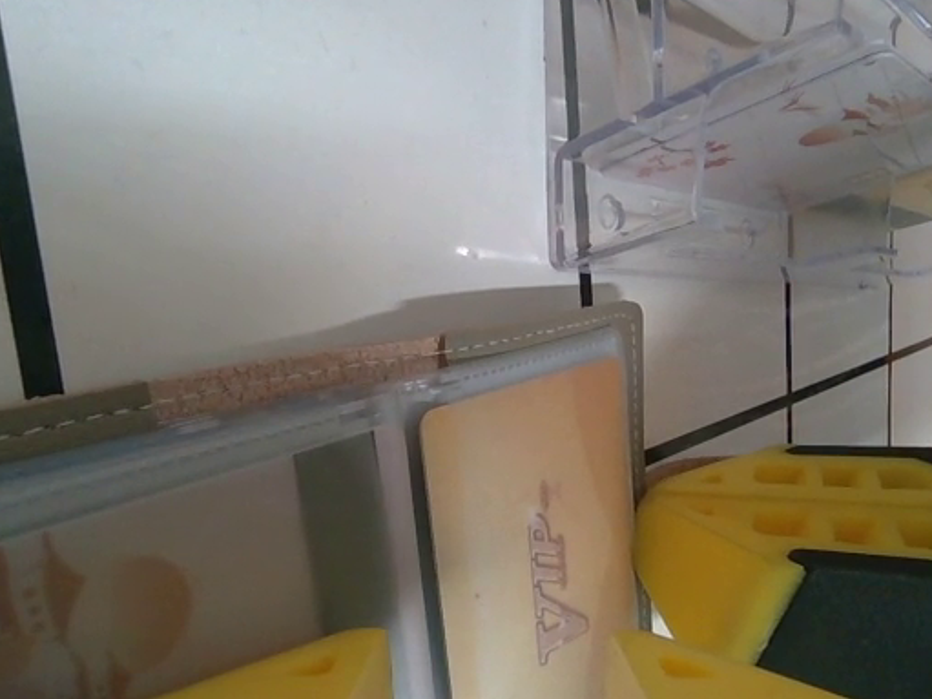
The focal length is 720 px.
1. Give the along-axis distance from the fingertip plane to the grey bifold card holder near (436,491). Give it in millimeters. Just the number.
24
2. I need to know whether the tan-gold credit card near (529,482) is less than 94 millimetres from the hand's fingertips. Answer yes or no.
yes
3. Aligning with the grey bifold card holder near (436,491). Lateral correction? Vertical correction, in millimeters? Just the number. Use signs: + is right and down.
[-9, -10]
